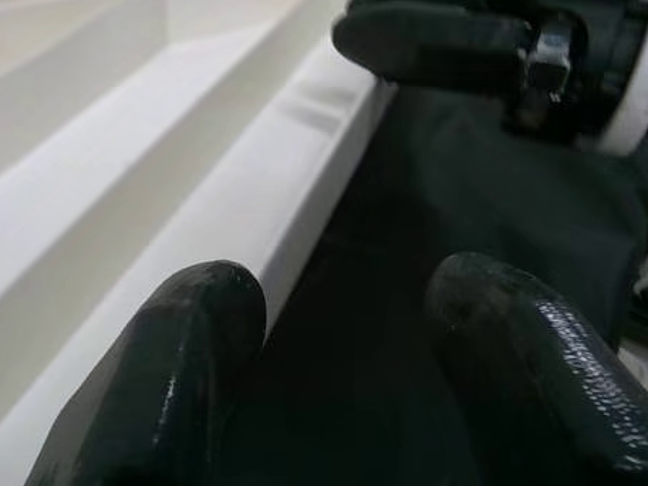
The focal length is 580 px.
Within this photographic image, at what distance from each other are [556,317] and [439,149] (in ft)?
0.805

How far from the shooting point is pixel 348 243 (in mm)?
240

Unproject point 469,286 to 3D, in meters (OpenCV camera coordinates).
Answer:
(0.022, 0.007, 0.089)

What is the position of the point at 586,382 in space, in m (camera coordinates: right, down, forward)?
(0.028, 0.015, 0.063)

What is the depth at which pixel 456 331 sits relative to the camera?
8.8 cm

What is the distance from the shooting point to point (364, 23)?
20.8 cm

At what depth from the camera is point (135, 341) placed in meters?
0.068

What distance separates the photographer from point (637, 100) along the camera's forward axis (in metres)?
0.181

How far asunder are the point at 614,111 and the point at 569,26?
30 mm

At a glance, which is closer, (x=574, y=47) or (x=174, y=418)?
(x=174, y=418)

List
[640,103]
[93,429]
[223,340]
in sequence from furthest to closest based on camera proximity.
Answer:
[640,103] > [223,340] > [93,429]

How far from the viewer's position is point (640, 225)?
29.4cm

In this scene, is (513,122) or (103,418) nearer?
(103,418)

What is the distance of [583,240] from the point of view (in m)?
0.281

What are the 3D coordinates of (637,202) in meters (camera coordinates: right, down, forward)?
(0.161, -0.021, 0.306)

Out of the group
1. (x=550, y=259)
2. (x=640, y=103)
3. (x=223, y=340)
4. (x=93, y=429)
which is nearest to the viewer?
(x=93, y=429)

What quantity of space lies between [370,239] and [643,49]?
0.118 m

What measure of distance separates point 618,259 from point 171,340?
0.259 meters

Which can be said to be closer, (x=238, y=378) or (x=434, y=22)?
(x=238, y=378)

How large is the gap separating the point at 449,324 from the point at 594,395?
0.102ft

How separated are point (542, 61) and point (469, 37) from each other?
0.025 m

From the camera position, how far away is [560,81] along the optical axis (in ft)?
0.594

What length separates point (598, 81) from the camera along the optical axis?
0.182 meters
